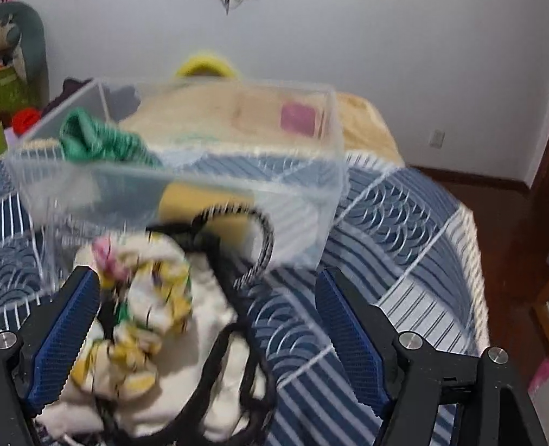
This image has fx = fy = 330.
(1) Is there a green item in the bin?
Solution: Yes, there is a crumpled green item in the bin.
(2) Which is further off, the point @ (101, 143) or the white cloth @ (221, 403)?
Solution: The point @ (101, 143).
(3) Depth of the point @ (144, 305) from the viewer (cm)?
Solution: Approx. 13.6 cm.
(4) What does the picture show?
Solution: A gripper with two dark blue-padded fingers faces a clear plastic bin and a pile of fabric on a patterned bedspread.
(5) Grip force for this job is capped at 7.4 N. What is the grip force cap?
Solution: The grip force cap is 7.4 N.
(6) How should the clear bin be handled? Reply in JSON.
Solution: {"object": "clear bin", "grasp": "pinch the rim of one wall", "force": "gentle", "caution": "keep it level so the contents don't spill"}
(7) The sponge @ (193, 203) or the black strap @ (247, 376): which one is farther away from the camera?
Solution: The sponge.
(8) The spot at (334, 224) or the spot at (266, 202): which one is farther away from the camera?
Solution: The spot at (334, 224).
